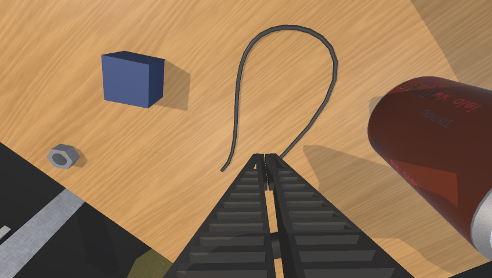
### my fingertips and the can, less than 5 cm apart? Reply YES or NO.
NO

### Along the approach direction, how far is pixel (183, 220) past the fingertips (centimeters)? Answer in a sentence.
Measured along the approach axis, the fingertips are short of pixel (183, 220) by 5.9 cm.

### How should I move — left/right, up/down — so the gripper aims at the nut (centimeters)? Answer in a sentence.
The in-plane displacement between the gripper axis and the nut amounts to 18.0 cm left and 4.4 cm down.

